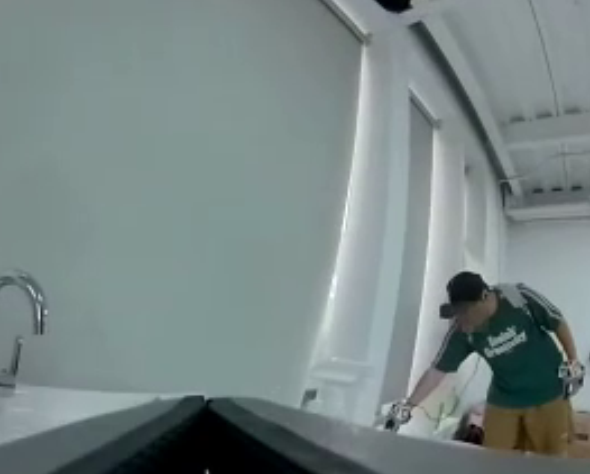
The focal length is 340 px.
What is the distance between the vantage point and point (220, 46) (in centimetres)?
106.6

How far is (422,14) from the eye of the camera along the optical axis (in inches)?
70.57

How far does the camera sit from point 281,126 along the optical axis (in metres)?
1.295

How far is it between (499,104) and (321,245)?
2.487 m

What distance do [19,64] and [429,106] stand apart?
2618mm

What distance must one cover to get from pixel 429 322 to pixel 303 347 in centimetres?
133.2

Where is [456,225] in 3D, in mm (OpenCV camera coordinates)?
(1200, -80, 2517)

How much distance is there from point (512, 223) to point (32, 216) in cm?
465.2

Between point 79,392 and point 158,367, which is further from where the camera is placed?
point 158,367

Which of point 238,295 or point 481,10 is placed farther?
point 481,10

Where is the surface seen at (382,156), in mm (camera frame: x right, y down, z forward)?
(431, -388, 1660)

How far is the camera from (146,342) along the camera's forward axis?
857 millimetres

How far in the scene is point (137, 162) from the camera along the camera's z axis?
0.835 m

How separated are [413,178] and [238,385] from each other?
179.4cm

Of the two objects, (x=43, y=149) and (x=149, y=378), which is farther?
(x=149, y=378)

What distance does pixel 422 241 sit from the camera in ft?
7.929

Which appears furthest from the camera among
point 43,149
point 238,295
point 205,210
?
point 238,295

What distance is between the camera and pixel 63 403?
1.623 ft

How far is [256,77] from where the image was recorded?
1.196 metres

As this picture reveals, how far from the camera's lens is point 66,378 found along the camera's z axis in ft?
2.216

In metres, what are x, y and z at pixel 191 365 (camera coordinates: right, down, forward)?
(-0.306, 0.402, 0.976)

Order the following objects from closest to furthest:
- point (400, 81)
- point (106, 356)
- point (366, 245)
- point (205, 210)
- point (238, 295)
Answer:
point (106, 356) → point (205, 210) → point (238, 295) → point (366, 245) → point (400, 81)

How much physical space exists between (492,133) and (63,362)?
349.4cm
